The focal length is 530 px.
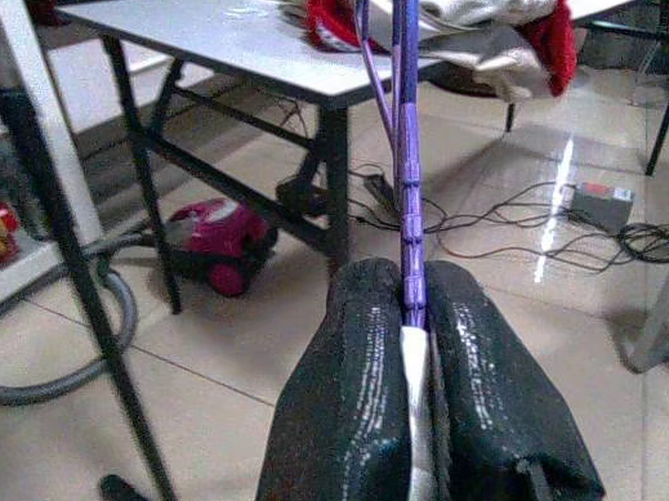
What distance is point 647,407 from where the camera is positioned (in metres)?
0.947

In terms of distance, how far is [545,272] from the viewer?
125.4 centimetres

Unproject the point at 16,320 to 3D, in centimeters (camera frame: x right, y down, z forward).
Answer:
(-71.9, 15.6, 122.3)

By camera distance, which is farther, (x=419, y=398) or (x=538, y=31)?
(x=538, y=31)

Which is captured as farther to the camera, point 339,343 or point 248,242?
point 248,242

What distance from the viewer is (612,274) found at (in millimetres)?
1228

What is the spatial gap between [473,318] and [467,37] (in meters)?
0.609

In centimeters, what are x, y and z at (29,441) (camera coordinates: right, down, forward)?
(-54.2, 33.8, 96.9)

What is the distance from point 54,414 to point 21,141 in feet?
2.449

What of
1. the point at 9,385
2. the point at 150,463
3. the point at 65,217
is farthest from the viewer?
the point at 9,385

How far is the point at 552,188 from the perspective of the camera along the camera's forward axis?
5.064ft

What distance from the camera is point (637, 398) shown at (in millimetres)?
963

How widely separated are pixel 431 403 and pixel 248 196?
0.723 metres

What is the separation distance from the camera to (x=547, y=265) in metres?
1.271

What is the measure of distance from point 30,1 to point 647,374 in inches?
59.49

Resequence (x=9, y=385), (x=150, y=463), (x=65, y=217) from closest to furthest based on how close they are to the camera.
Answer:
(x=65, y=217) < (x=150, y=463) < (x=9, y=385)

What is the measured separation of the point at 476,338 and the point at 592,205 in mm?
1466

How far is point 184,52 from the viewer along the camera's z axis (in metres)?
0.665

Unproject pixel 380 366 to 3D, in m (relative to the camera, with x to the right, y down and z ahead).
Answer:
(0.006, 0.015, 0.068)

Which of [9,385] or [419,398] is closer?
[419,398]

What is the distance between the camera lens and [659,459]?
2.861 ft

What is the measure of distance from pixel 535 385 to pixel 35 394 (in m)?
1.146

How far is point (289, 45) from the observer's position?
664 millimetres
